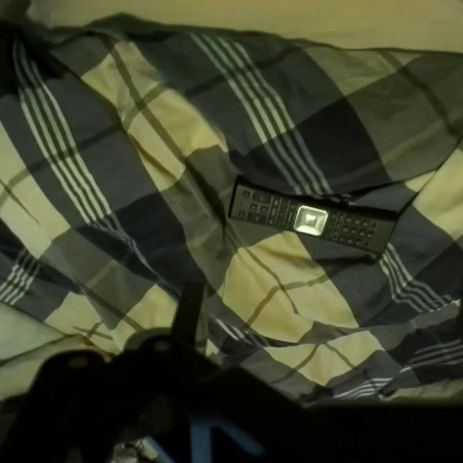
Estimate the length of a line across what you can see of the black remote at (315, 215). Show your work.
True span ≈ 18.3 cm
Endpoints: (233, 196), (390, 234)
Span in pixels = sqrt((390 - 233)^2 + (234 - 196)^2) = 162 px
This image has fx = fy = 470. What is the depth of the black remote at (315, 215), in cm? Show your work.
Depth = focal length * true span / span in pixels = 470 * 18.3 / 162 = 53.1 cm
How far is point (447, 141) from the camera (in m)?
0.475
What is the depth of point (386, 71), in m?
0.495
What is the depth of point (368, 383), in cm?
83.4
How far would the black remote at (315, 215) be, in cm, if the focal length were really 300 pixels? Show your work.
Depth = focal length * true span / span in pixels = 300 * 18.3 / 162 = 33.9 cm
